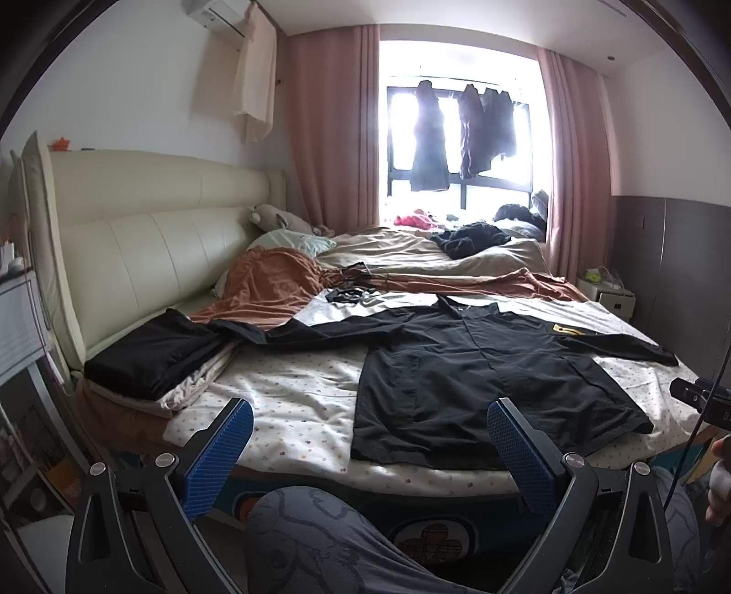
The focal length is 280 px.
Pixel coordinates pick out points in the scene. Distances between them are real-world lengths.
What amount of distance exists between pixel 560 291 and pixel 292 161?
1898 mm

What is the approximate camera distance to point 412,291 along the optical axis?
1153 millimetres

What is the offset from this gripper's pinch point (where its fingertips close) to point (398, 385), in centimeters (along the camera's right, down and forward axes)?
(5.4, 8.4, 35.0)

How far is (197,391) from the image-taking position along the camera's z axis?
42.1 cm

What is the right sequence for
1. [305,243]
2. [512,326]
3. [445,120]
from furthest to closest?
[445,120]
[305,243]
[512,326]

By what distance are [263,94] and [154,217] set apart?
1100mm

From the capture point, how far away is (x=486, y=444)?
33.1cm

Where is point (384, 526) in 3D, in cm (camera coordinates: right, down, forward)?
(2.7, 34.7, 37.3)

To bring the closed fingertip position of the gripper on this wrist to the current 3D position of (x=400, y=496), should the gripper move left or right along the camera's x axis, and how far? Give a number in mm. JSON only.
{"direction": "right", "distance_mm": 42}

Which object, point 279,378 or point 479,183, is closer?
point 279,378

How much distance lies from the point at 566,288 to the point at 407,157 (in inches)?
84.81

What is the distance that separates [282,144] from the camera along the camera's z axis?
5.782 feet

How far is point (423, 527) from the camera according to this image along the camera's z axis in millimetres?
369

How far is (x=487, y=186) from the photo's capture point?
248.9 centimetres

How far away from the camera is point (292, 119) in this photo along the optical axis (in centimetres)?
163.1

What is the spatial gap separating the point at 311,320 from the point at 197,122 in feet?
4.331

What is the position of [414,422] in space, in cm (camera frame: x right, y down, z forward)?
(7.0, 15.9, 39.8)

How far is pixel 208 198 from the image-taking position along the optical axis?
1.117 m

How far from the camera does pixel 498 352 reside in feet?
2.021

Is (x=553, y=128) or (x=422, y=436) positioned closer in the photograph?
(x=422, y=436)

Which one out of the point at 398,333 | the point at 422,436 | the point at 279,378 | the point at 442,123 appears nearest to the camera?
the point at 422,436

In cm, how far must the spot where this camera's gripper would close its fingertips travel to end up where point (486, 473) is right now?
28.6

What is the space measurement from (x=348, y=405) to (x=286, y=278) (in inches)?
32.10

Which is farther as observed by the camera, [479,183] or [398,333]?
[479,183]

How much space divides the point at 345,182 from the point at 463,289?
1.174 m

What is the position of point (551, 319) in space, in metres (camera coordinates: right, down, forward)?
(0.646, 0.008, 0.833)

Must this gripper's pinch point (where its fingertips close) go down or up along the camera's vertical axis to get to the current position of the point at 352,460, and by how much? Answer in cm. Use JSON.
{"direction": "down", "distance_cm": 14.7}
